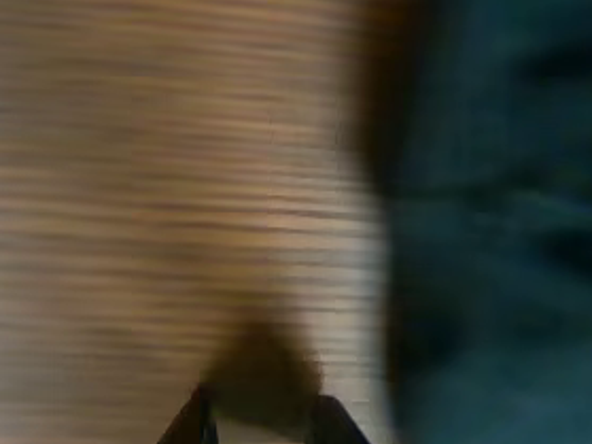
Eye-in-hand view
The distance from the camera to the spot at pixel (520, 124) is 3.2 inches.
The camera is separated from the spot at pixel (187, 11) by 2.7 inches.
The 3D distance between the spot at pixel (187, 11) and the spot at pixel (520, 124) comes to 1.6 inches.
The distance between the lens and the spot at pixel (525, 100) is 3.1 inches.
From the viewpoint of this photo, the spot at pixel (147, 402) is 3.7 inches away.
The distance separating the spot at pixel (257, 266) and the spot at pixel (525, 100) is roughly 1.5 inches.
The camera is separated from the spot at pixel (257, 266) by 3.4 inches.
